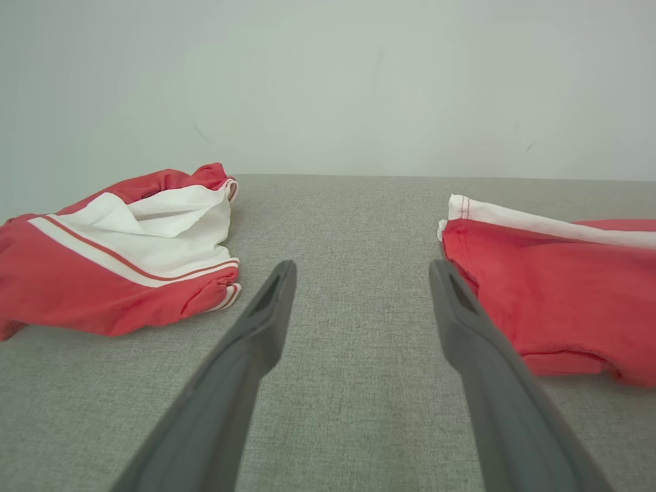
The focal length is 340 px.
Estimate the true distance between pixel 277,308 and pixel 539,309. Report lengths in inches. 7.0in
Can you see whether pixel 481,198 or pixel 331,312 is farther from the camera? Pixel 481,198
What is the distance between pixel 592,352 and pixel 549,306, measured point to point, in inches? 1.5in
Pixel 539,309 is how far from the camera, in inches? 7.6in
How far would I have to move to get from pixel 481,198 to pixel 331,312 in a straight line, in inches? 8.8in
